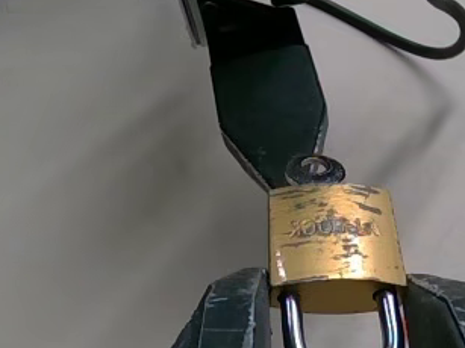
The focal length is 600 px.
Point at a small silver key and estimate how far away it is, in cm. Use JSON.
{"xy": [309, 170], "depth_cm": 14.3}
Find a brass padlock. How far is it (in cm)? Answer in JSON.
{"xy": [335, 245], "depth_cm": 10.8}
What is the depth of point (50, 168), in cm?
22.1
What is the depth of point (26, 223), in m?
0.205
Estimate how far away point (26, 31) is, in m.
0.265
